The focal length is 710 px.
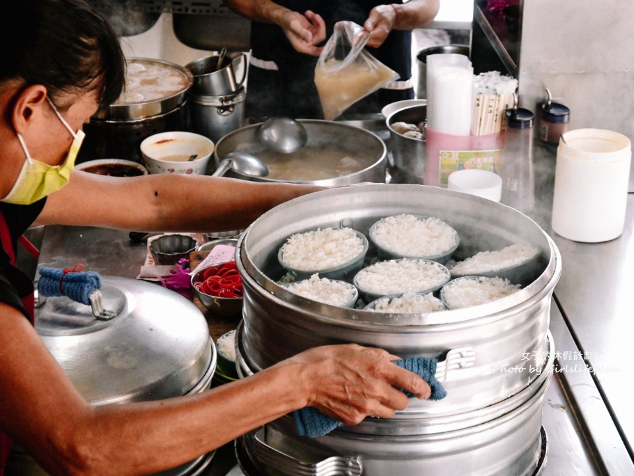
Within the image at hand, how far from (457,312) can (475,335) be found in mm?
69

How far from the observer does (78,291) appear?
177 cm

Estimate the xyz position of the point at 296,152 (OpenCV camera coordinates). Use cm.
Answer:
(-9, -38, 313)

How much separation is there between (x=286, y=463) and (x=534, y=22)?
1.92 meters

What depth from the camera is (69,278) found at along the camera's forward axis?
178 cm

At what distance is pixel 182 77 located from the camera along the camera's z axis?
3640 mm

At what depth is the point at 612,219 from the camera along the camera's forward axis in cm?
257

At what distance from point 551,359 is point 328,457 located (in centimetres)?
55

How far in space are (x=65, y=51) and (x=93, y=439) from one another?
2.43 feet

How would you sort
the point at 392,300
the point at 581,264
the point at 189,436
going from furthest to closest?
the point at 581,264, the point at 392,300, the point at 189,436

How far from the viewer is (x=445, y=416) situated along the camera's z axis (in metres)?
1.38

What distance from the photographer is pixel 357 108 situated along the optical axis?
3.99m

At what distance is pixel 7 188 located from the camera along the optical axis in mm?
1569

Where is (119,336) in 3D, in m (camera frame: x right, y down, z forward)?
(-0.47, 0.23, 1.71)

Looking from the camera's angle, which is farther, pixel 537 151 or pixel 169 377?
pixel 537 151

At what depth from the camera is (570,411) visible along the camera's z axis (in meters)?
1.89

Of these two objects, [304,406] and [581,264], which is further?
[581,264]

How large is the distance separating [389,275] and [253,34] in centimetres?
265

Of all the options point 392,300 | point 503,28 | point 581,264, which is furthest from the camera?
point 503,28

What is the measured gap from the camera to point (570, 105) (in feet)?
9.15

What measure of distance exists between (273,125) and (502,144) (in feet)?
3.17

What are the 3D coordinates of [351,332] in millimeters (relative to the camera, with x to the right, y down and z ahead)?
(64, 174, 1320)
